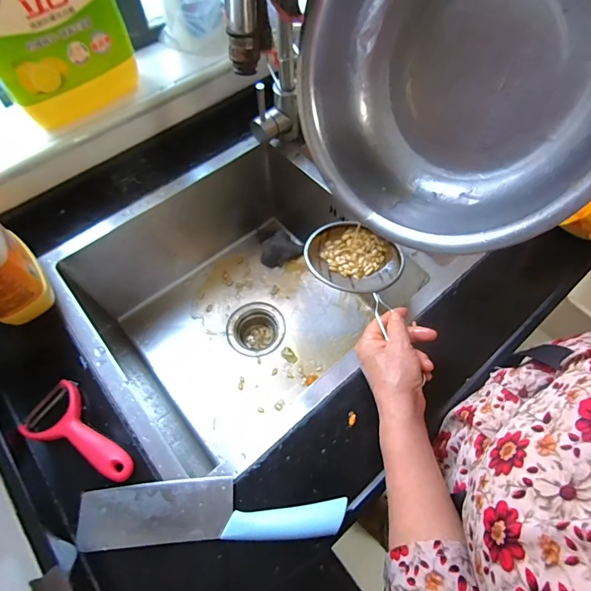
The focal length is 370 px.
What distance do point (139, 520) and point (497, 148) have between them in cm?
56.5

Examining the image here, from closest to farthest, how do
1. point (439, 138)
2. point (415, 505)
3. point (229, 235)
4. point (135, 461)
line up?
1. point (415, 505)
2. point (135, 461)
3. point (439, 138)
4. point (229, 235)

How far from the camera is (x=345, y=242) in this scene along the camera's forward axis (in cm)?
54.6

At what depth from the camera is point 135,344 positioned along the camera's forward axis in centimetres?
70.0

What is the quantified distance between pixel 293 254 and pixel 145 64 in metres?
0.422

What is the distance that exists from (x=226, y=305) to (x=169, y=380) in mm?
172

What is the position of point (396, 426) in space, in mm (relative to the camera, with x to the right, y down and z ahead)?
(95, 125, 354)

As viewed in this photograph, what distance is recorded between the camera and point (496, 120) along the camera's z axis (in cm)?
42.0

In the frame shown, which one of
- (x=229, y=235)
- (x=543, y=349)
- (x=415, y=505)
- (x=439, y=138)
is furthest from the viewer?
(x=229, y=235)

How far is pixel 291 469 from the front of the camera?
0.407 metres

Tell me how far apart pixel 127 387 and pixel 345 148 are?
0.405 m

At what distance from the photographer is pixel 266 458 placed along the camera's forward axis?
417 millimetres

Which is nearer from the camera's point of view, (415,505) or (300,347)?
(415,505)

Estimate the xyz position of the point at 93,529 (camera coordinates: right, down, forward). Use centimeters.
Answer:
(-20.8, 24.2, 38.9)

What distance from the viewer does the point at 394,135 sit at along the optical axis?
489 millimetres

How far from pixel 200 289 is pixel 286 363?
23.1 cm

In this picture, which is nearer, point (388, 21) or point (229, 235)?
point (388, 21)

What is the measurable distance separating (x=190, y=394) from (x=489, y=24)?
0.656 meters

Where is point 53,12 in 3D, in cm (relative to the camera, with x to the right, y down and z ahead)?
(-28.9, -33.8, 44.8)

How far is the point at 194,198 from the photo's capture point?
0.682 m

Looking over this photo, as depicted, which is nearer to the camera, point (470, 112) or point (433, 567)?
point (433, 567)

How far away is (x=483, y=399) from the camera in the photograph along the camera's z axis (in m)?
0.359

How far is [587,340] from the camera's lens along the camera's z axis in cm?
33.4
